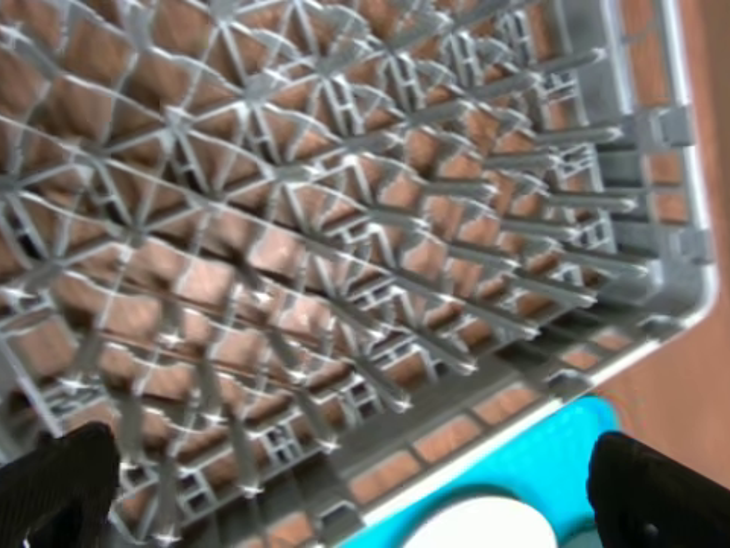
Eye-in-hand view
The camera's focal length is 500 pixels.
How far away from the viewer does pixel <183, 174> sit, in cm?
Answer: It's about 31.9 centimetres away.
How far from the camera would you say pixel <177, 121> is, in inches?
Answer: 12.1 inches, roughly.
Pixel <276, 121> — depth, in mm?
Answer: I'd say 336 millimetres.
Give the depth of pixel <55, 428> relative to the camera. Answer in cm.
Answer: Around 31.7 centimetres.
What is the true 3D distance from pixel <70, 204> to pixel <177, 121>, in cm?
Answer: It's about 8.3 centimetres.
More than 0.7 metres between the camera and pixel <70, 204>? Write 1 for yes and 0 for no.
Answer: 0
